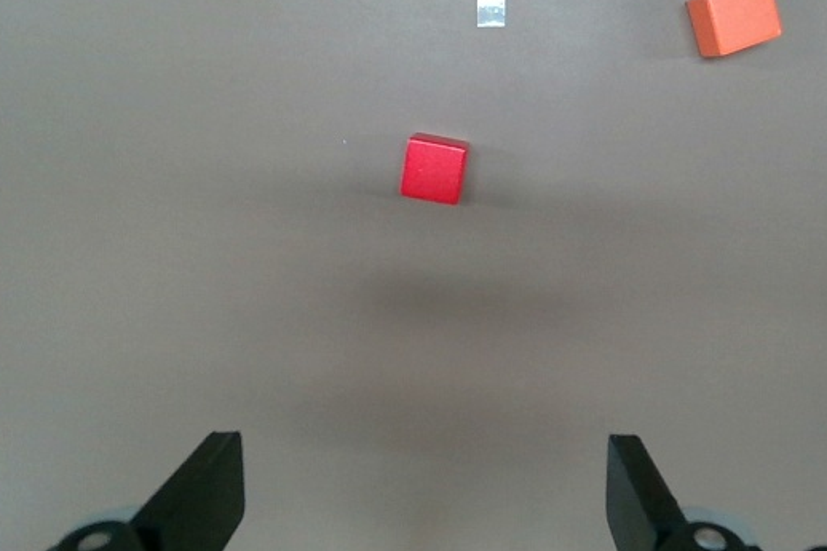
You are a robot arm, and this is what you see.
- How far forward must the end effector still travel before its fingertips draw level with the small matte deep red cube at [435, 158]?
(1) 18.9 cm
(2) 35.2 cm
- 2
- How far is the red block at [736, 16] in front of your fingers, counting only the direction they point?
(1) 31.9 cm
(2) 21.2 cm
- 1
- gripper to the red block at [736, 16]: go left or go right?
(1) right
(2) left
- 1
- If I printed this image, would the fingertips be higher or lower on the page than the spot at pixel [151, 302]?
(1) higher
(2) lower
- 2
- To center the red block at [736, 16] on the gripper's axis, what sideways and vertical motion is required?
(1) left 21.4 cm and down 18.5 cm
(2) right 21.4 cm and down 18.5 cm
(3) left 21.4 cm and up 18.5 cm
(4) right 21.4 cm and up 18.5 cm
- 4
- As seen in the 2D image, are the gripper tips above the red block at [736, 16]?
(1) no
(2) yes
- 1
